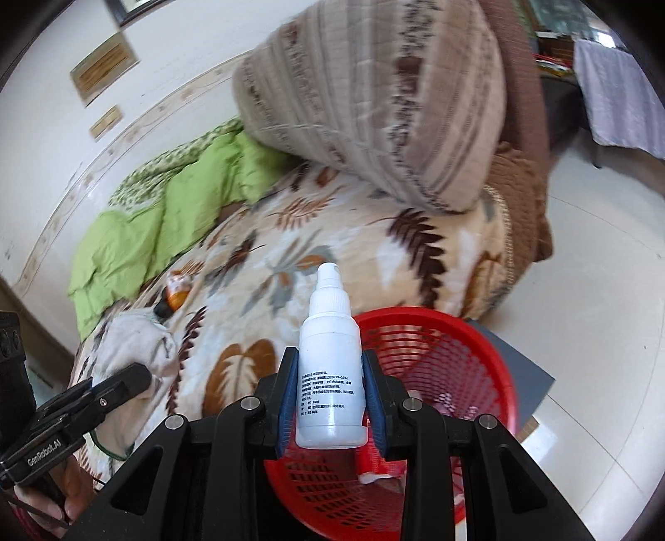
Prompt: Where along the depth axis is the orange wrapper located at x=177, y=291, counting from the camera?
Response: Approximately 46cm

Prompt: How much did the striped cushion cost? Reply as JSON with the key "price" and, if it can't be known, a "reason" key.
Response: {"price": null, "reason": "The photo does not show what the cushion cost."}

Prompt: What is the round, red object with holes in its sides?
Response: A plastic basket

Prompt: What's the camera's distance to the point located at x=523, y=374?
Response: Approximately 27cm

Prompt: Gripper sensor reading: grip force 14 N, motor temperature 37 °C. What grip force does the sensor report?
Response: The sensor reports a grip force of 14 N.

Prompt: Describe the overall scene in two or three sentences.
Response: A gripper is holding up a small item in a home interior with a pale tiled floor. Behind it is a surface covered in leaf-patterned fabric, with a large striped cushion and some bright green cloth on it. The wall on the left is white with a decorative border.

